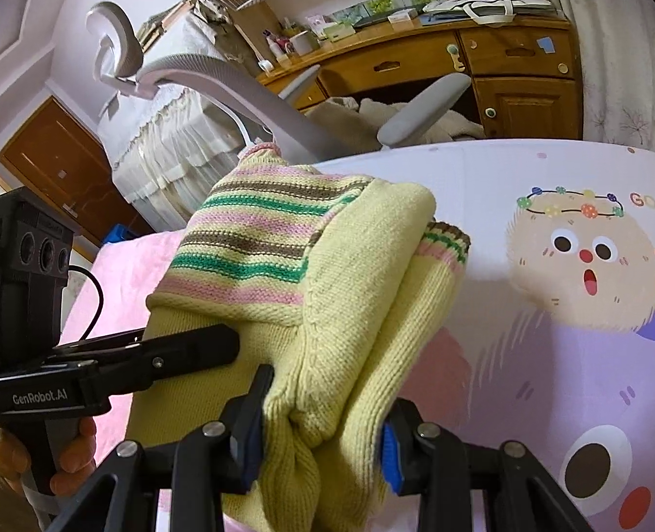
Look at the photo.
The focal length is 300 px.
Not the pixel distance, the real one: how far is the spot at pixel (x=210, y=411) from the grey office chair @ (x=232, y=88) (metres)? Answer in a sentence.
The Euclidean distance from the spot at pixel (x=210, y=411) to the grey office chair @ (x=232, y=88) measures 0.397 metres.
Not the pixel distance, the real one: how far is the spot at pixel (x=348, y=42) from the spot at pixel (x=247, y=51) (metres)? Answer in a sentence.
The Euclidean distance from the spot at pixel (x=348, y=42) to the spot at pixel (x=247, y=51) measures 0.584 metres.
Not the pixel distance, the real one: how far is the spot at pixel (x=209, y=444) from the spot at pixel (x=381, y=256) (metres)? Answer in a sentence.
The Euclidean distance from the spot at pixel (x=209, y=444) to the spot at pixel (x=381, y=256) measures 0.087 metres.
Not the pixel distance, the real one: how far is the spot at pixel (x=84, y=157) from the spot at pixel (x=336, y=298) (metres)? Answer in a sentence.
The Euclidean distance from the spot at pixel (x=84, y=157) to the spot at pixel (x=336, y=298) measures 3.534 metres.
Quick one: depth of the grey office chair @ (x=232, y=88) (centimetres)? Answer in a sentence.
Seen from the camera, the grey office chair @ (x=232, y=88) lies at a depth of 34.4 centimetres.
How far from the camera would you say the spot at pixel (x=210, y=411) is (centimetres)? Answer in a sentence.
The z-distance from the camera to the spot at pixel (x=210, y=411) is 11.1 centimetres.
